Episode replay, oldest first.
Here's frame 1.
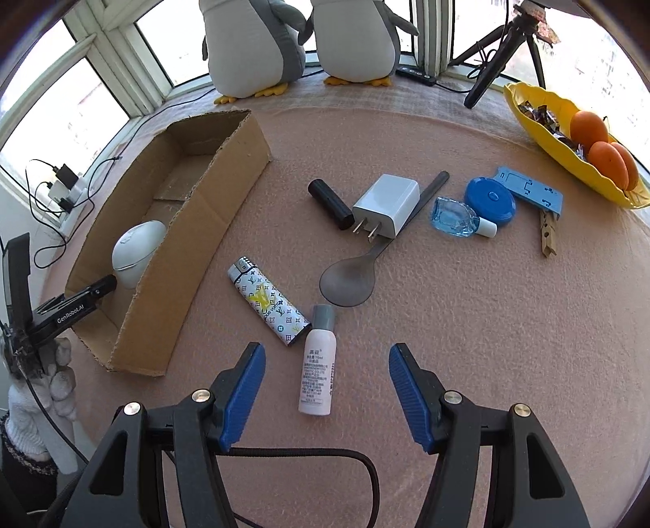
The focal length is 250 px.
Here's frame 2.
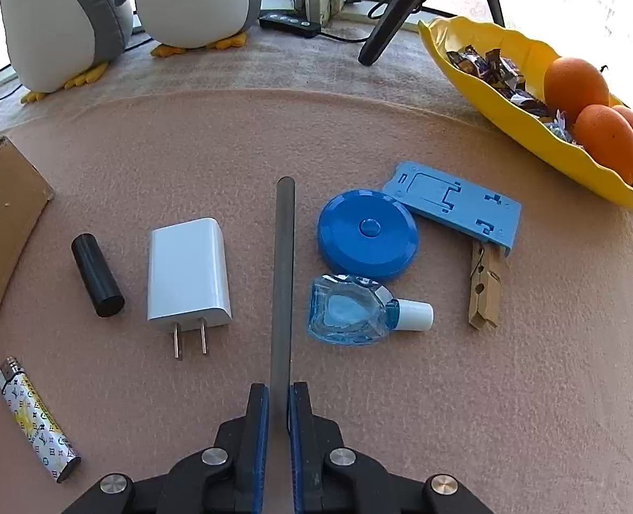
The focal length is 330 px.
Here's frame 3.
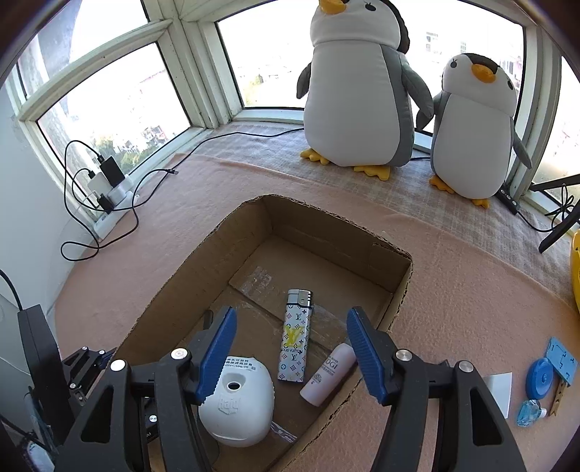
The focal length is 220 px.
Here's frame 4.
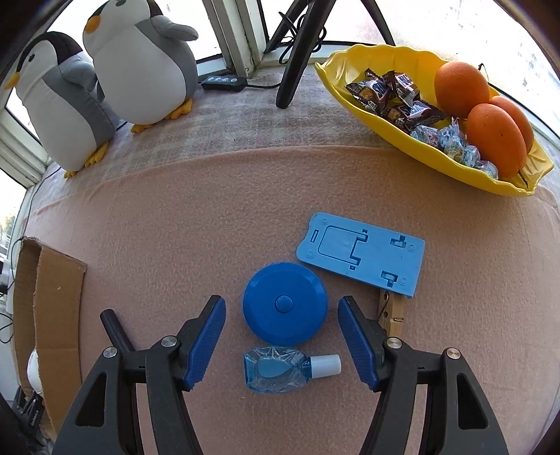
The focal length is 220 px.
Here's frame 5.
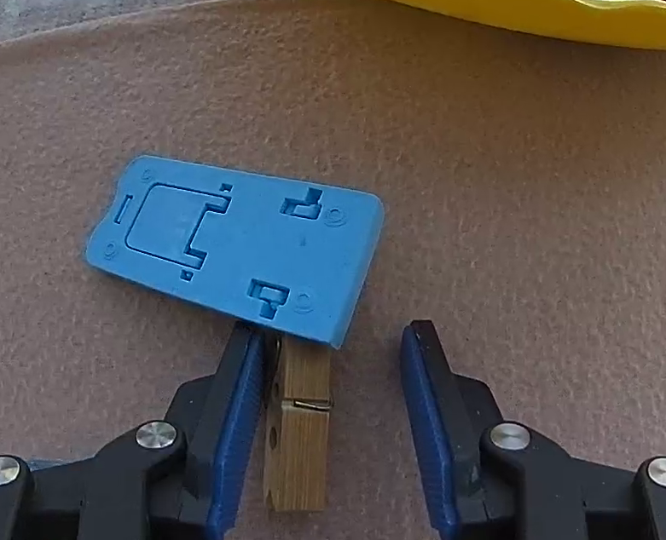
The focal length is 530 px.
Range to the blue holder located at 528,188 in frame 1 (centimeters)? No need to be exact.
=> 17
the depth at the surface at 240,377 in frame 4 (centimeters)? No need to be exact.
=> 12
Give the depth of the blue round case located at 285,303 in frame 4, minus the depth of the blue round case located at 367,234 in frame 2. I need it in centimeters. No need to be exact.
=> -4
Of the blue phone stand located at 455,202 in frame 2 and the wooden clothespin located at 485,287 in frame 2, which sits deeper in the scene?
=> blue phone stand
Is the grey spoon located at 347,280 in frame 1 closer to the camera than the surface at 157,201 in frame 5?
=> No
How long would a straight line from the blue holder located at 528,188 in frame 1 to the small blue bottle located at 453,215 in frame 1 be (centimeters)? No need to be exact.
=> 10
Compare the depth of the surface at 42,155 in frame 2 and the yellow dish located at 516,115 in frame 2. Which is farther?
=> surface at 42,155 in frame 2
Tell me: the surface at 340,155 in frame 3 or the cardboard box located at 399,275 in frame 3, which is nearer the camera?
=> cardboard box located at 399,275 in frame 3
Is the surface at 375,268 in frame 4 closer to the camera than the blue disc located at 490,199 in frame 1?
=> Yes
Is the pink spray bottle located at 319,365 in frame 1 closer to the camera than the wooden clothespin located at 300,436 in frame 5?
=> No
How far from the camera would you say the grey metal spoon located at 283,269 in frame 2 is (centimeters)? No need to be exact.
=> 15
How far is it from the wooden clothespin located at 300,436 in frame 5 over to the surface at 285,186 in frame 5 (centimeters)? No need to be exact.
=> 6
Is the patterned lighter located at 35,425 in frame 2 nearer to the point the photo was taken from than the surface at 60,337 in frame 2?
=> Yes
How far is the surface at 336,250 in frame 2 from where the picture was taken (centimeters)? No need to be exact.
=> 15
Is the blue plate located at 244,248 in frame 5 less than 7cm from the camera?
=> No
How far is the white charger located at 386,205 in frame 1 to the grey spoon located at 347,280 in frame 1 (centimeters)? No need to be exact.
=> 6
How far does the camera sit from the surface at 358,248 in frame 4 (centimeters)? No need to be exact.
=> 13
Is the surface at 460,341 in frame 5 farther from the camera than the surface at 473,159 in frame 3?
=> No
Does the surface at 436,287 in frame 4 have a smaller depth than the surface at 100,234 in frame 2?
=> Yes
